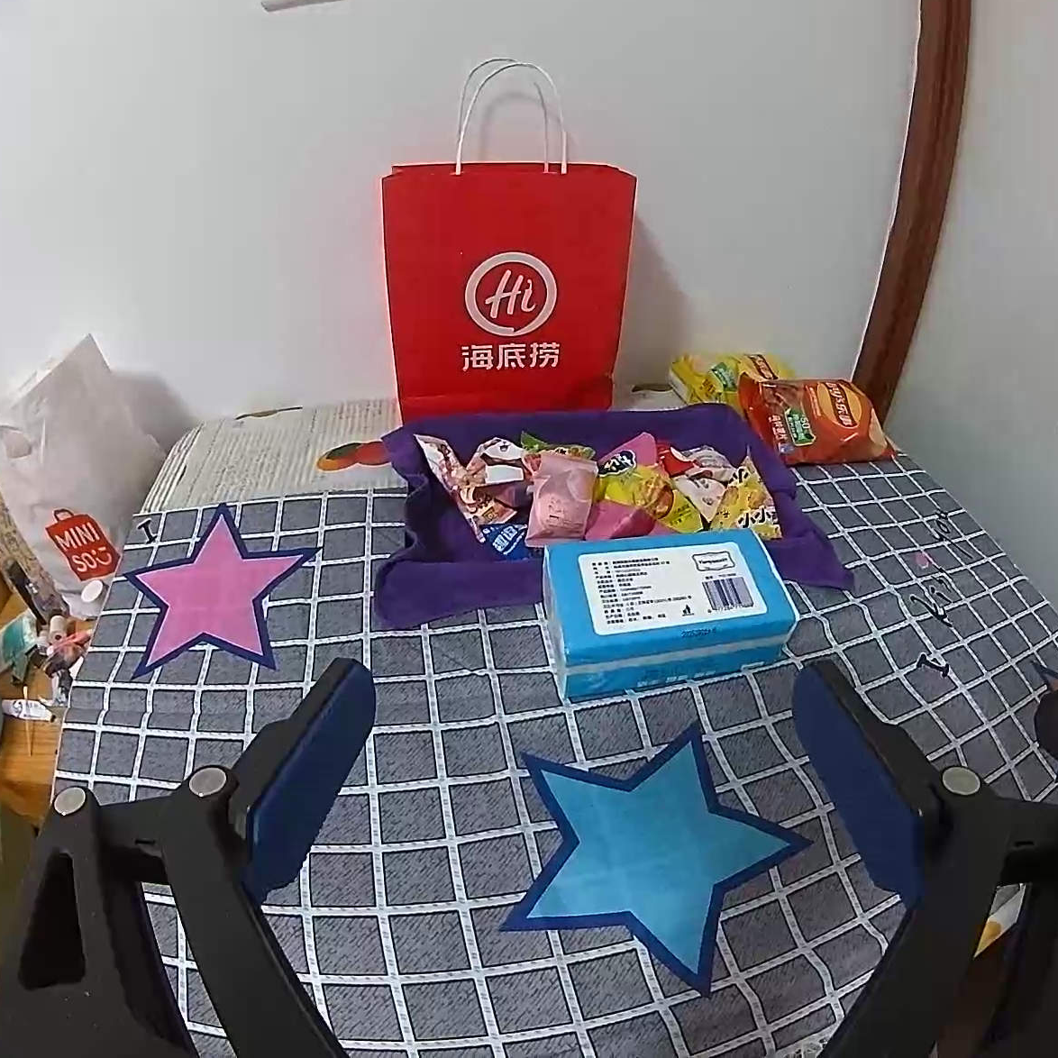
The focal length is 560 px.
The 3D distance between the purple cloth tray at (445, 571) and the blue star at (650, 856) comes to 23 centimetres.
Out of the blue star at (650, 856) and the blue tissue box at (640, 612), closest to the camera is the blue star.
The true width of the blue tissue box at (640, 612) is 10 centimetres.
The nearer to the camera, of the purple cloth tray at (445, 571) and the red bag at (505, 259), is the purple cloth tray.
